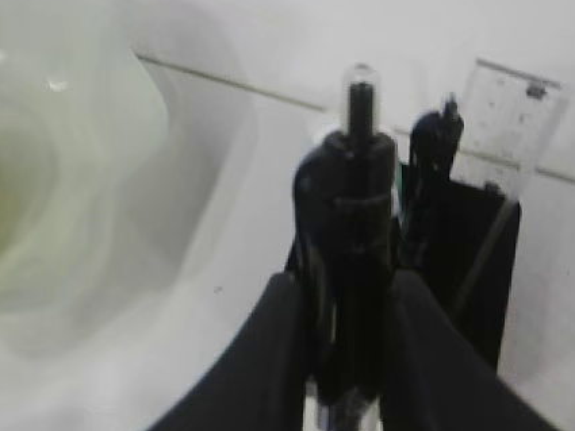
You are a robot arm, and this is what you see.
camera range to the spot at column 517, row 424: 7.3 cm
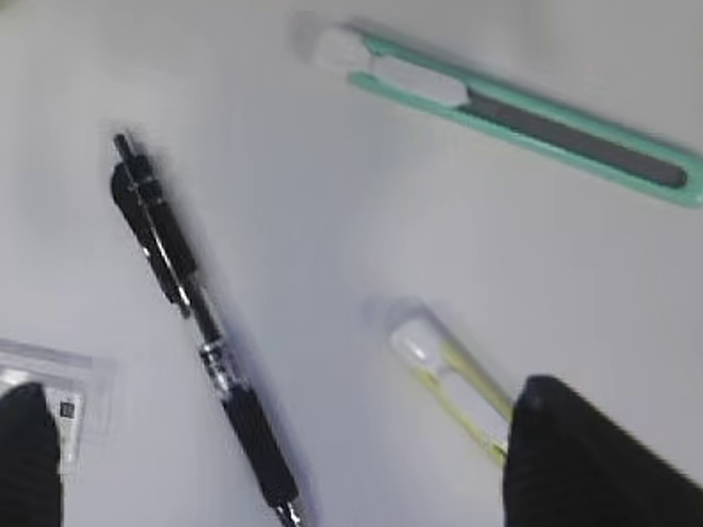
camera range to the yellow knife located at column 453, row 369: 27.8 cm
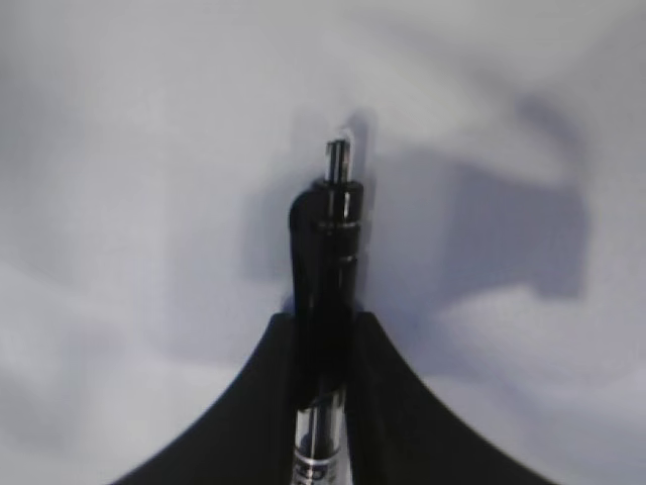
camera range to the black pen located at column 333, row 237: 10.5 cm
